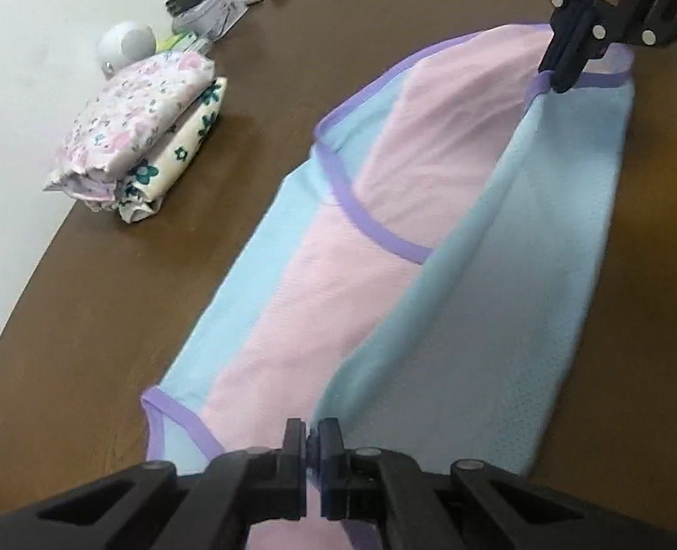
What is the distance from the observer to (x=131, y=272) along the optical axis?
398 millimetres

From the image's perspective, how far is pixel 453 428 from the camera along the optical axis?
0.185 m

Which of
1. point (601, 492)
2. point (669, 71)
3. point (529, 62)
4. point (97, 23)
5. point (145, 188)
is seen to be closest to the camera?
point (601, 492)

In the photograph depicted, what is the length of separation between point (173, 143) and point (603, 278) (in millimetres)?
381

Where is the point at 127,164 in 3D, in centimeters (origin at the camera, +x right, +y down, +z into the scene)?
(-18.0, -9.9, 37.1)

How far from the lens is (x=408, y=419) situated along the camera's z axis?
186mm

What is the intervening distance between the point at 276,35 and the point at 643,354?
1.824 feet

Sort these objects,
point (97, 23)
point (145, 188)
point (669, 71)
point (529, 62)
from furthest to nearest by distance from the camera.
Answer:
1. point (97, 23)
2. point (145, 188)
3. point (529, 62)
4. point (669, 71)

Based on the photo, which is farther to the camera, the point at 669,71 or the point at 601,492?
the point at 669,71

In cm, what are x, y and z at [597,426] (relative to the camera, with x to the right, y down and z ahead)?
(11.4, 6.3, 17.4)

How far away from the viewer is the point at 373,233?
0.936 ft

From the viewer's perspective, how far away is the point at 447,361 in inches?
7.68

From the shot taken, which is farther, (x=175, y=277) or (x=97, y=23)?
(x=97, y=23)

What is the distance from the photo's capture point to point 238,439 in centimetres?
24.5

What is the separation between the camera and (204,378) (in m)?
0.280

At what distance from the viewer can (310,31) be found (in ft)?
1.681

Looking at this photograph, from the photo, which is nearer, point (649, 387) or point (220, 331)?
point (649, 387)

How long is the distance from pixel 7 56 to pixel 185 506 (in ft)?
2.154

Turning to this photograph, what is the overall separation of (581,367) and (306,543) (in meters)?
0.154

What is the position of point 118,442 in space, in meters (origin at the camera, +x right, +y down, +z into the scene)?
(-0.156, 0.117, 0.292)

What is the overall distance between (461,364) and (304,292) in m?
0.118

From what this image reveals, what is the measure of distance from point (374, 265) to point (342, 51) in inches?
11.23

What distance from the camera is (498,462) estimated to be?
0.584 feet
